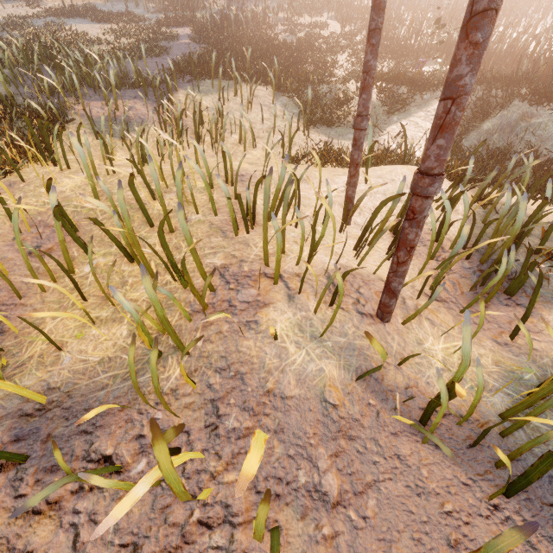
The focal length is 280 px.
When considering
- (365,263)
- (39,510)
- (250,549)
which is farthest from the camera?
(365,263)

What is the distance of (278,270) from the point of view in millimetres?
2889

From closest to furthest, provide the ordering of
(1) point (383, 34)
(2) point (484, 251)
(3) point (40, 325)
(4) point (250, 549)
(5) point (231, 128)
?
(4) point (250, 549)
(3) point (40, 325)
(2) point (484, 251)
(5) point (231, 128)
(1) point (383, 34)

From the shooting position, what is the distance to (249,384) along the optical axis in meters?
2.31

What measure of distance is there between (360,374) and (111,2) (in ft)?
105

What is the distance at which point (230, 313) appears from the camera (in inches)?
109

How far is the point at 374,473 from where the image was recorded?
81.3 inches

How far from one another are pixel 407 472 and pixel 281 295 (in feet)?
5.86

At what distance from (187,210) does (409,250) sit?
10.9 feet

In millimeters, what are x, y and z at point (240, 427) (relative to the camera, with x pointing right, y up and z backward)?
(-277, -1163, -2133)

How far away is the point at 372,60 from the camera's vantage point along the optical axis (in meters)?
3.18

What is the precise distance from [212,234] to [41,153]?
4.78m

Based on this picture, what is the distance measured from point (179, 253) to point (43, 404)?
203 cm

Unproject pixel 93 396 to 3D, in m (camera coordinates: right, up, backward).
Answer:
(-1.57, -1.03, -2.38)

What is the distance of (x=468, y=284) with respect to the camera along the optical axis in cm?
377

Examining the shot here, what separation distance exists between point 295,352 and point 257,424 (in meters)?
0.64

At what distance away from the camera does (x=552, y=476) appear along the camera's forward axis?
81.7 inches

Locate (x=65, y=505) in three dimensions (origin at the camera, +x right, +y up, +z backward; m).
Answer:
(-1.48, -1.60, -1.94)

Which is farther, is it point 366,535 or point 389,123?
point 389,123

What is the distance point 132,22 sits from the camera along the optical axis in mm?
18000

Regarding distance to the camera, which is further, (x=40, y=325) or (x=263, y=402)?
(x=40, y=325)

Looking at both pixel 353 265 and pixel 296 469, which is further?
pixel 353 265

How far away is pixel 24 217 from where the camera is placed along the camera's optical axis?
3.93 metres
